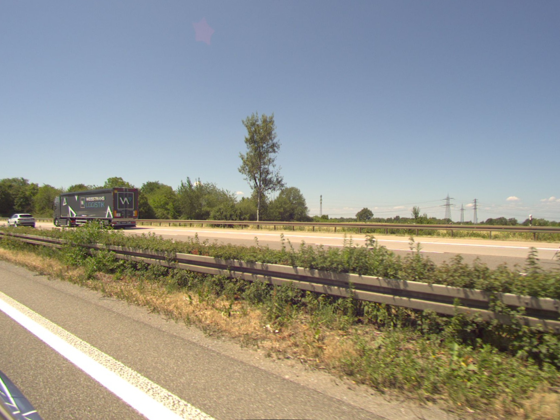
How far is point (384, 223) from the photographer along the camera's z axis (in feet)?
89.2

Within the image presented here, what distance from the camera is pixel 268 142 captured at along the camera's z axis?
3287cm

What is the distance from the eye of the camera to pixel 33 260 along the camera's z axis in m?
10.5

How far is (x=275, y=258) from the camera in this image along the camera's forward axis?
12.2 meters

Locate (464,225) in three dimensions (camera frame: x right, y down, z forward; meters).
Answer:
(10.43, 0.83, 19.76)

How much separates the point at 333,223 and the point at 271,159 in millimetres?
13606

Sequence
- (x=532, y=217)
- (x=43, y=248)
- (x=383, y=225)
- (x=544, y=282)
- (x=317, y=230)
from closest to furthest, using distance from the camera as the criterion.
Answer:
(x=544, y=282) < (x=43, y=248) < (x=532, y=217) < (x=383, y=225) < (x=317, y=230)

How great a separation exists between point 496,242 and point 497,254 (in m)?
5.67

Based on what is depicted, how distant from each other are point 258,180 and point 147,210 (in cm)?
1184

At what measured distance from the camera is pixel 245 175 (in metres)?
34.7

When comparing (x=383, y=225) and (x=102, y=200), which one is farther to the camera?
(x=102, y=200)

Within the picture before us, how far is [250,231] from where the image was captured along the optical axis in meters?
30.6

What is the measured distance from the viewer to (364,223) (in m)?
26.6

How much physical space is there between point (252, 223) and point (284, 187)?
7847 mm

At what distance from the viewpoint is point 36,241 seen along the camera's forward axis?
1243 cm

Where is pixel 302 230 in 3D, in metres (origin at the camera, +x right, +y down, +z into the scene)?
(1.94, 1.69, 30.07)

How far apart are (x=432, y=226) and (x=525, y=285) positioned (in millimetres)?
19200

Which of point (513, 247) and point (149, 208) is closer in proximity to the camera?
point (513, 247)

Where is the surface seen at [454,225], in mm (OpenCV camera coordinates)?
(10133, 845, 20304)

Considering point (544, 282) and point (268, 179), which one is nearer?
point (544, 282)

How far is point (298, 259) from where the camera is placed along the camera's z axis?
11.8m

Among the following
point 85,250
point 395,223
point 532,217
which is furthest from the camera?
point 395,223

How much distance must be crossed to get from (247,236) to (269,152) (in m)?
13.5
